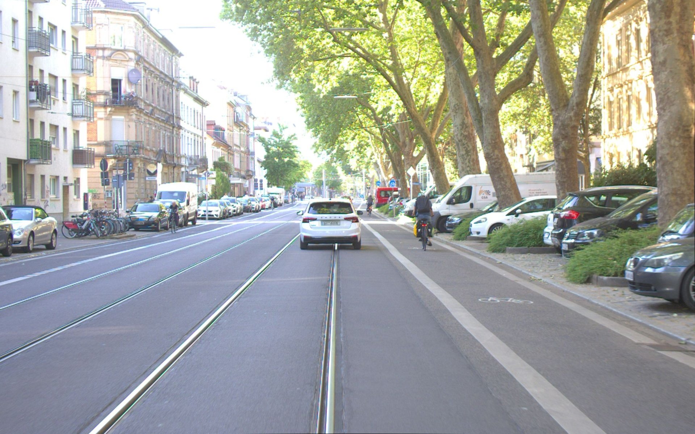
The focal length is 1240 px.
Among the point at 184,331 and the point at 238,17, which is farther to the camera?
the point at 238,17

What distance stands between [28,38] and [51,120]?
5733 mm

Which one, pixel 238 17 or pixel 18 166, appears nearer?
pixel 18 166

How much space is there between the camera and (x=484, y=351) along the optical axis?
1207 cm

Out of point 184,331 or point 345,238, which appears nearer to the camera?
point 184,331

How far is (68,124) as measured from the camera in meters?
67.9

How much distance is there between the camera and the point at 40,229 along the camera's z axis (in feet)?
122

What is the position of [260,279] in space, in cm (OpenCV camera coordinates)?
(-147, 116, 2148)

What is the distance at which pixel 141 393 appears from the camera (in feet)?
30.8

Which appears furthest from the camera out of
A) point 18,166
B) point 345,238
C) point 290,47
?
point 290,47

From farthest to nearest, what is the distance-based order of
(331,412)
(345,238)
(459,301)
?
(345,238)
(459,301)
(331,412)

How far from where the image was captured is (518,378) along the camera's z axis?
10309 millimetres

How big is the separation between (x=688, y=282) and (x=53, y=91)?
162 ft

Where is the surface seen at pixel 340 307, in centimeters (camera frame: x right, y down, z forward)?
(-6, 128, 1672)

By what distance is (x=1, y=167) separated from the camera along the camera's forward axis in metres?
53.7

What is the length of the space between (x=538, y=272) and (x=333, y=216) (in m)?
9.57

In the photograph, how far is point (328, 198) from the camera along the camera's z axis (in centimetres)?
3419

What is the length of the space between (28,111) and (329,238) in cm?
2961

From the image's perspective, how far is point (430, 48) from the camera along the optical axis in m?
70.8

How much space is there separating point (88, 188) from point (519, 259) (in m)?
48.8

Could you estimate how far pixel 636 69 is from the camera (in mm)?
72619

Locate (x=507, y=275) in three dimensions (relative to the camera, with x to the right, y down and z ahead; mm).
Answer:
(3119, 1197, 23838)

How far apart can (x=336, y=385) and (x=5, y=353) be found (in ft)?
12.0
